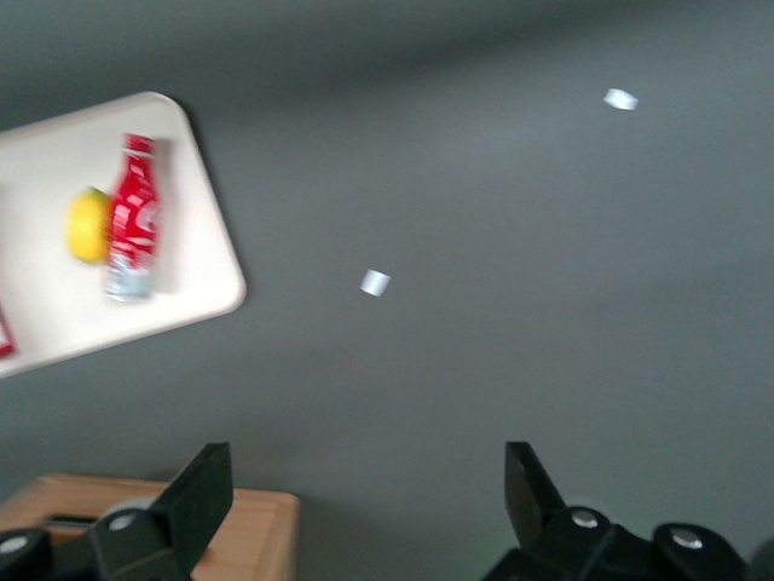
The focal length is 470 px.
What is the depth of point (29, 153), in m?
0.539
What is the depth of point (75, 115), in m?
0.534
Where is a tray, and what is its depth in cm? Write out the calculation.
Location: (206, 242)
Edge pixels: (61, 117), (126, 340)
Size in pixels = sqrt((126 - 61)^2 + (340 - 117)^2) = 232 px
Actual size: about 27.1 cm
Depth = focal length * actual size / size in pixels = 470 * 27.1 / 232 = 54.9 cm
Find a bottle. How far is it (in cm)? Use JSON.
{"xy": [133, 216], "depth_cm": 51.4}
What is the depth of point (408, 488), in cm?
63.6
